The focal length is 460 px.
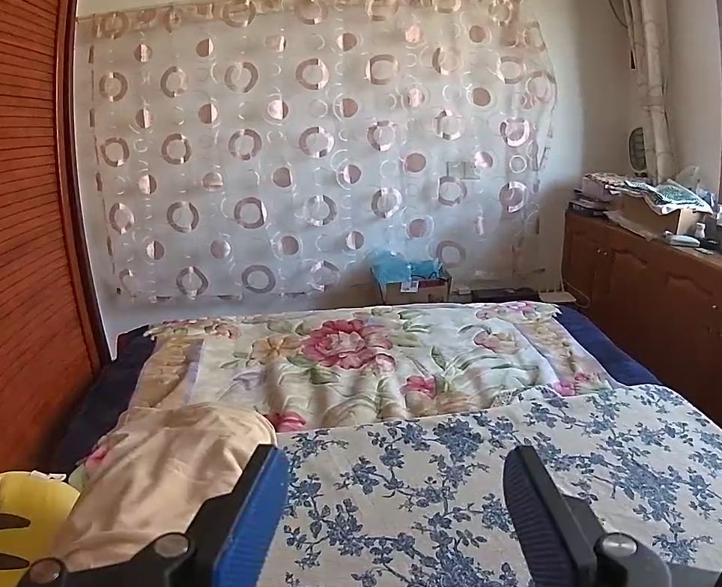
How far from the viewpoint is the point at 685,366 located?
4.549ft

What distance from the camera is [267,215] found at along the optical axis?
205.1cm

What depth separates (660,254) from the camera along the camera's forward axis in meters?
1.519

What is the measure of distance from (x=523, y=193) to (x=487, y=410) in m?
1.833

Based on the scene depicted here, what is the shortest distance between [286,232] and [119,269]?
33.44 inches

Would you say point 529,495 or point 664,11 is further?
point 664,11

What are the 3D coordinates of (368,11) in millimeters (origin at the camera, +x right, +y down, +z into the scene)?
(10, -1282, 1813)

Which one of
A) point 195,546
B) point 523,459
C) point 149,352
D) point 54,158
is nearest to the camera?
point 195,546

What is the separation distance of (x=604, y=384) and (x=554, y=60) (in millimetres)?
1718

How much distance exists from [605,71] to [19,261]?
8.491 ft

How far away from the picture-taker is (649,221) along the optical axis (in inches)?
62.80

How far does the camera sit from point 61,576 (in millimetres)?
62

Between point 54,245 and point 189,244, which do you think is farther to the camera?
point 189,244

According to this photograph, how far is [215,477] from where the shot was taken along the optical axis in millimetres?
366

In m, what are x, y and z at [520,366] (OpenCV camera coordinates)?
(0.418, 0.188, 1.154)

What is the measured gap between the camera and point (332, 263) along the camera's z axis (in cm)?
215.9

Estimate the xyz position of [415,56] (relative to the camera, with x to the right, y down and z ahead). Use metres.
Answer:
(0.226, -1.085, 1.899)

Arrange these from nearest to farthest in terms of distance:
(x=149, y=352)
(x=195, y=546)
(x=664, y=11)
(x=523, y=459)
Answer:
(x=195, y=546)
(x=523, y=459)
(x=149, y=352)
(x=664, y=11)

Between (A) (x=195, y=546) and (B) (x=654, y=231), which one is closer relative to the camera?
(A) (x=195, y=546)

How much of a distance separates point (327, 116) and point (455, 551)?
6.319 ft

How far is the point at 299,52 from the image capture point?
6.052 feet

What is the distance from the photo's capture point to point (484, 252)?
2196mm

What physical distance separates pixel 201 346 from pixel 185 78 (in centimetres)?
129.4
